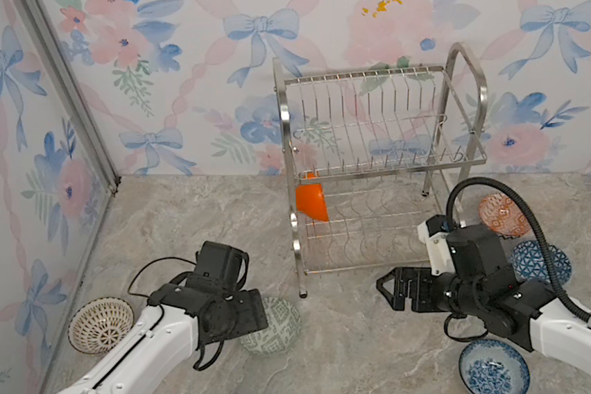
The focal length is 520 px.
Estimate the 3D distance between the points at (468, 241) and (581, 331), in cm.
17.0
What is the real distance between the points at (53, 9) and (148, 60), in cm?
17.9
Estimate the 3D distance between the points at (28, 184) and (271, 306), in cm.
49.5
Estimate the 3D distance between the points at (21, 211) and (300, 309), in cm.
52.7
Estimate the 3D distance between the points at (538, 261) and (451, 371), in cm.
30.5
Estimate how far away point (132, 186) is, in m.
1.226
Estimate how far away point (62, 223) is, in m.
1.063
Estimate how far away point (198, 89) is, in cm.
107.0
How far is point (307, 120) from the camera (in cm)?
114.4
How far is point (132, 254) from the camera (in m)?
1.091
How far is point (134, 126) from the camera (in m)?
1.145
